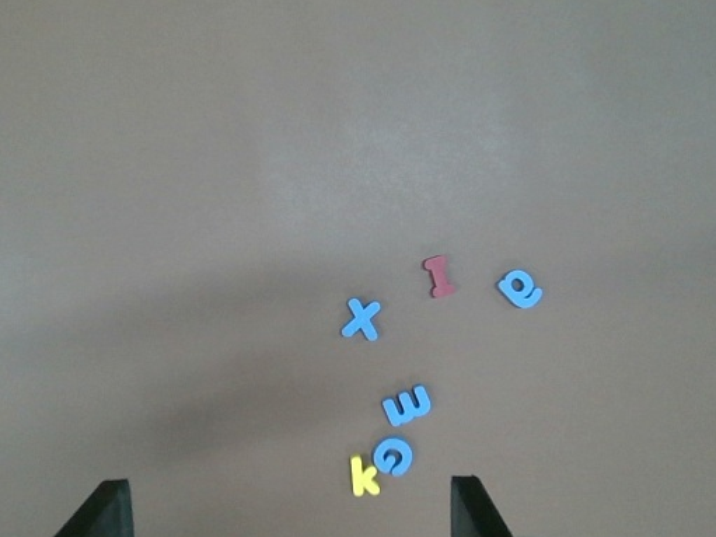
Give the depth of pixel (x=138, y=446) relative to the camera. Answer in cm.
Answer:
42.8cm.
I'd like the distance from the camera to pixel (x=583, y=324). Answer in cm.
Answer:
44.7cm.
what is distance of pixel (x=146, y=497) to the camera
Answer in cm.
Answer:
43.1cm.
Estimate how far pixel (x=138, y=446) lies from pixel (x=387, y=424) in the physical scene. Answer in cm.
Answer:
20.5cm.
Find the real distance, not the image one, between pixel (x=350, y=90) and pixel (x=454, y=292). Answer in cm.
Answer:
17.7cm.
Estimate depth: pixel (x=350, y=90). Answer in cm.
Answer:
42.2cm.
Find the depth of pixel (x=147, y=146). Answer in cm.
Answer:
41.4cm.
